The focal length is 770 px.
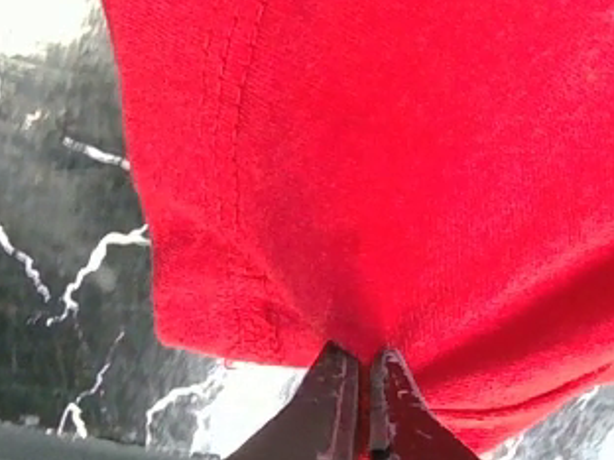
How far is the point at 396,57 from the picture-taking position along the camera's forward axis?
0.13 meters

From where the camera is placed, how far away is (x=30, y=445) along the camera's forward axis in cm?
20.0

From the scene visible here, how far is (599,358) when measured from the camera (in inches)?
6.10

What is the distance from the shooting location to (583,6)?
123 millimetres

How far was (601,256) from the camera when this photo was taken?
0.15 meters

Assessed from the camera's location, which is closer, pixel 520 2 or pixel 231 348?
pixel 520 2

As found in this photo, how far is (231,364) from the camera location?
0.18m

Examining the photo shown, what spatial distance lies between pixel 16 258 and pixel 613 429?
155mm

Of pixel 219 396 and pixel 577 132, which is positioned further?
pixel 219 396

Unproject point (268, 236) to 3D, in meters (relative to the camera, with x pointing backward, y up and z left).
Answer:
(-0.144, -0.001, 0.007)

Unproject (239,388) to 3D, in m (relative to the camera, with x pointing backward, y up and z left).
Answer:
(-0.187, -0.038, 0.016)

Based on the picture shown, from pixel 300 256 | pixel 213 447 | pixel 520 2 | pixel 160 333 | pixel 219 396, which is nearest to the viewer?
pixel 213 447

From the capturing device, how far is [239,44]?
0.13 m

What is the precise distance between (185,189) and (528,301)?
0.07 meters

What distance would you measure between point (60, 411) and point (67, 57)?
0.09 m

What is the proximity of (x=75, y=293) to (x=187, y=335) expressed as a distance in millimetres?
27

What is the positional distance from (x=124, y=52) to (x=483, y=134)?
2.52 inches

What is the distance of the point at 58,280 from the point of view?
0.548 feet

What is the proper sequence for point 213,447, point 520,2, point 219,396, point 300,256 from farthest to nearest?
point 219,396, point 300,256, point 520,2, point 213,447

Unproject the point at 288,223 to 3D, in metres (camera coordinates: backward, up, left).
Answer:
(-0.142, 0.001, 0.003)

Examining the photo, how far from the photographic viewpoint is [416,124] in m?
0.14

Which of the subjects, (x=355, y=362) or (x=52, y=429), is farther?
(x=52, y=429)
